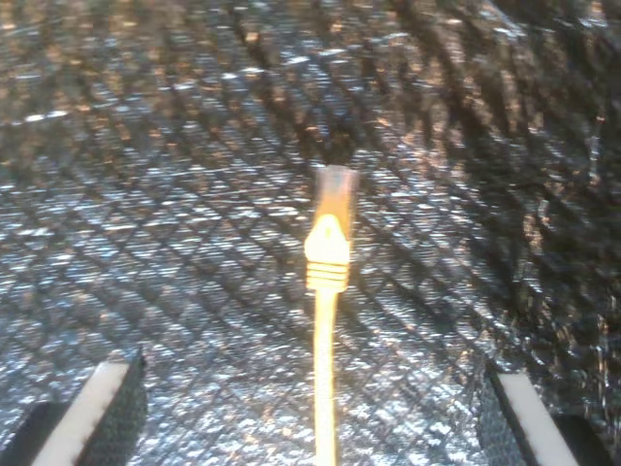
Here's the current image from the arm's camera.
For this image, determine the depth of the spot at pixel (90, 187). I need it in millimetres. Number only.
178
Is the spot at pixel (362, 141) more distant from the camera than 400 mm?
no
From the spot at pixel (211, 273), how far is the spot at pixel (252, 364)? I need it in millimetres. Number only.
34
